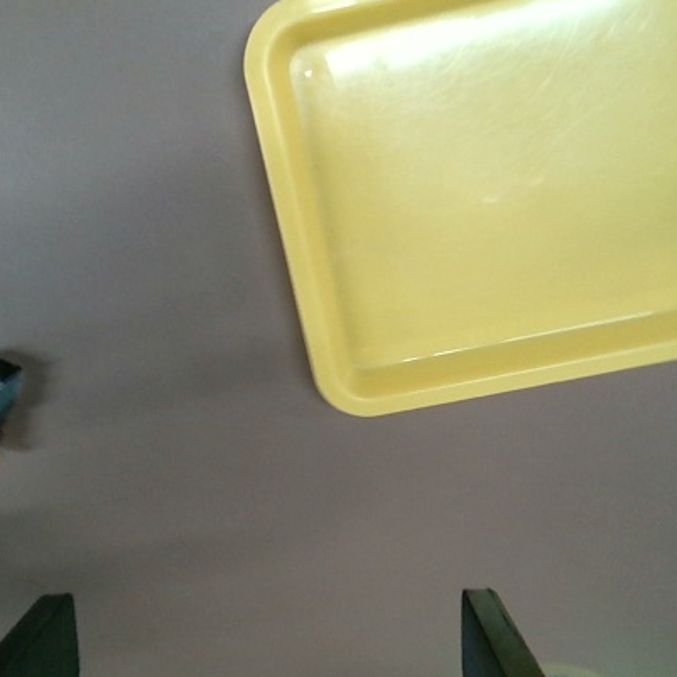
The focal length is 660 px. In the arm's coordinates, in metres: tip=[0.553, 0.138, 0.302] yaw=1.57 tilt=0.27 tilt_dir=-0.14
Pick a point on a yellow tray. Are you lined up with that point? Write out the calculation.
Yellow tray: at (551, 169)
Where the gripper would land: (307, 294)
Gap right in the image ~ 0.156 m
Gap up in the image ~ 0.076 m
Image right, in the arm's axes = (cos(yaw), sin(yaw)) = (cos(1.57), sin(1.57)) = (0.001, 1.000)
Image up, in the arm's axes = (-sin(yaw), cos(yaw)) = (-1.000, 0.001)
Move = gap right * image right + gap up * image up = 0.156 * (0.001, 1.000) + 0.076 * (-1.000, 0.001) = (-0.076, 0.156) m
Goal = tip + move = (0.553, 0.138) + (-0.076, 0.156) = (0.477, 0.294) m
Distance to move = sqrt((-0.076)**2 + 0.156**2) = 0.174 m
Lined up (within 0.02 m)? 0.174 >= 0.02, so no
